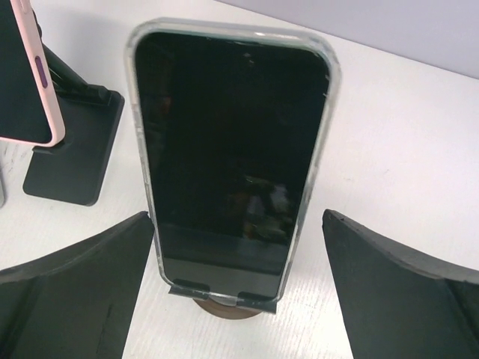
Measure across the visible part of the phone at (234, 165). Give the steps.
Actual size ≈ 6.9 cm
Opposite edges: (142, 157), (315, 172)
Size in pixels = √((315 - 142)² + (172 - 157)²) = 174 px
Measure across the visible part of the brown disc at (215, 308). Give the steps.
Actual size ≈ 4.5 cm
Opposite edges: (197, 304), (250, 317)
Size in pixels = √((250 - 197)² + (317 - 304)²) = 55 px
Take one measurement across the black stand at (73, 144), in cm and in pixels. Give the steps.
Actual size ≈ 11.1 cm
Opposite edges: (65, 201), (83, 80)
Size in pixels = √((83 - 65)² + (201 - 80)²) = 122 px
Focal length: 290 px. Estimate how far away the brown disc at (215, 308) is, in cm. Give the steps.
Distance = focal length × actual size / size in pixels = 290 × 4.5 / 55 = 23.7 cm
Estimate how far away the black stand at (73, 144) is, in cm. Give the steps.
Distance = focal length × actual size / size in pixels = 290 × 11.1 / 122 = 26.4 cm
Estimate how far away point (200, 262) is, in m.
0.158
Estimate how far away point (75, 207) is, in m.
0.270
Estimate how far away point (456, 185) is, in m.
0.264
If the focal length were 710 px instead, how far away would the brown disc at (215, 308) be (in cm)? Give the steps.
Distance = focal length × actual size / size in pixels = 710 × 4.5 / 55 = 58.1 cm
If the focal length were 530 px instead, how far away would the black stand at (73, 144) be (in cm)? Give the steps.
Distance = focal length × actual size / size in pixels = 530 × 11.1 / 122 = 48.2 cm
